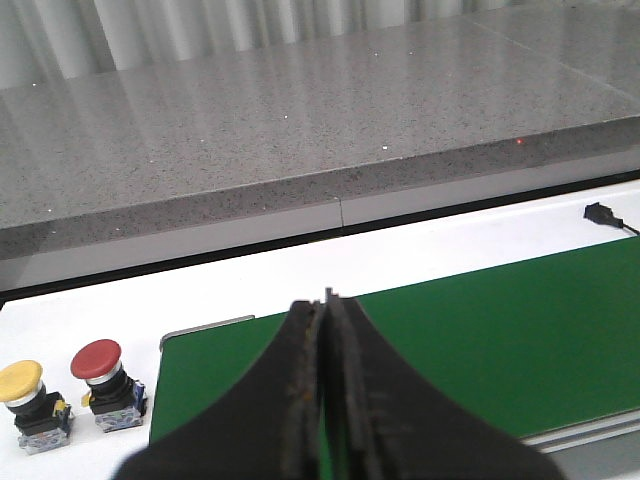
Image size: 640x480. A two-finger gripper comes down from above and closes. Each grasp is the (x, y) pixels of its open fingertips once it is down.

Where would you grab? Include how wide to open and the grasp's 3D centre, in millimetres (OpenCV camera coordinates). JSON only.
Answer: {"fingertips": [[71, 402], [141, 358]], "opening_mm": 60, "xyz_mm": [-176, 134, 409]}

